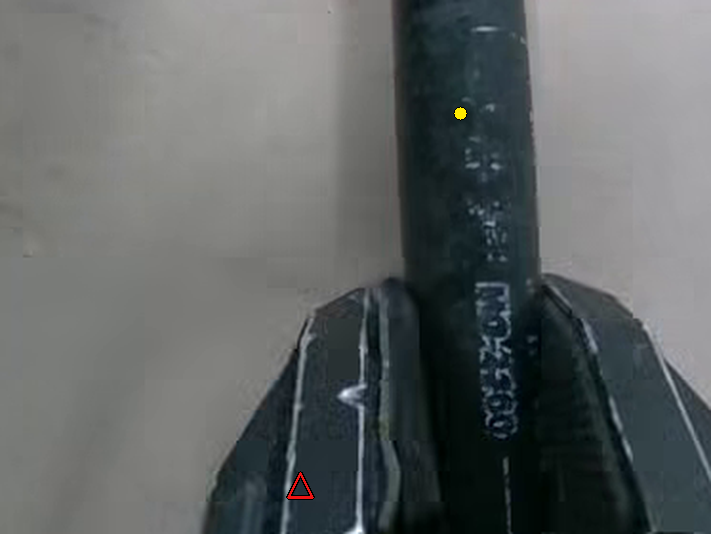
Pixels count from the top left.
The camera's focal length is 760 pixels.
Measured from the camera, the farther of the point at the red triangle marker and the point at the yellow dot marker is the point at the yellow dot marker.
